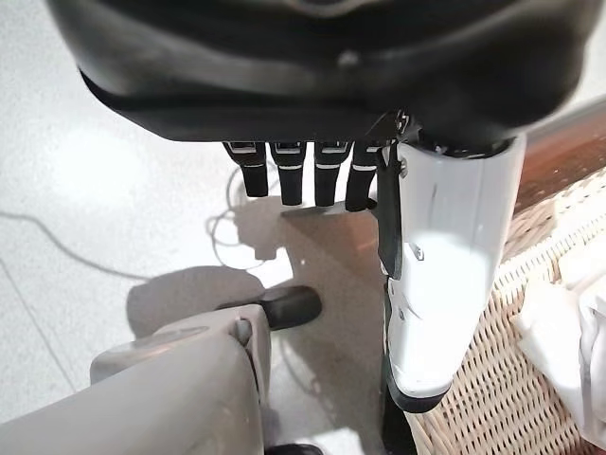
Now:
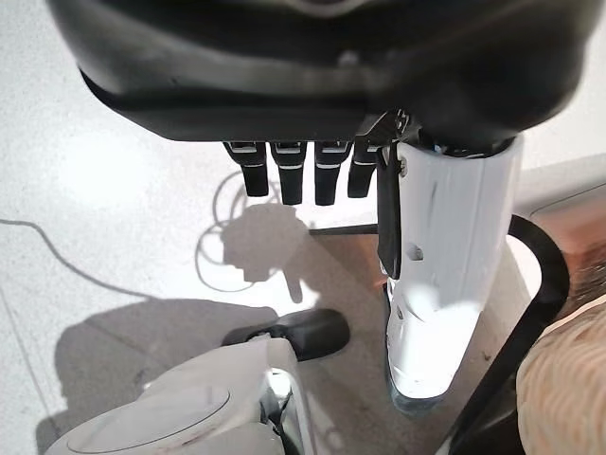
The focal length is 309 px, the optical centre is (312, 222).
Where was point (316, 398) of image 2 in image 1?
[298, 355]
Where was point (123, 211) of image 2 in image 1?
[113, 212]
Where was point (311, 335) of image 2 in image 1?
[286, 307]
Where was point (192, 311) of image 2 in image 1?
[184, 292]
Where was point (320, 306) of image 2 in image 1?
[295, 278]
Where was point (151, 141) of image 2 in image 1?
[129, 148]
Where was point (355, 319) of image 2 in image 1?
[326, 287]
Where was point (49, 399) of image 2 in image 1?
[72, 376]
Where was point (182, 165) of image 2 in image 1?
[159, 166]
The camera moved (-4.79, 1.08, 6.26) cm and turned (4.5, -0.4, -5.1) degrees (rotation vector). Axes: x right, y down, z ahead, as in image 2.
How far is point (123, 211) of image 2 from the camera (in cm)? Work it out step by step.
Match in image 1: (113, 212)
Lens distortion: small
With the camera's turn undone = (113, 212) rotated by (-4.5, 0.4, 5.1) degrees = (117, 219)
Parallax in y = 219 - 211 = 8 px, too small to triangulate
Estimated depth: about 42.7 cm
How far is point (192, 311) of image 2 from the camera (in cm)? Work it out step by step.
Match in image 1: (184, 292)
Lens distortion: small
With the camera's turn undone = (184, 292) rotated by (-4.5, 0.4, 5.1) degrees = (177, 306)
Parallax in x = 177 - 192 = -15 px
Pixels from centre = 177 - 312 = -135 px
Depth = (focal length * move right - pixels from centre * move ahead) / parallax = (309 * (-4.79) - (-135) * 6.26) / (-15) = (-1480.11 - (-845.1)) / (-15) = -635.01 / (-15) = 42.3 cm
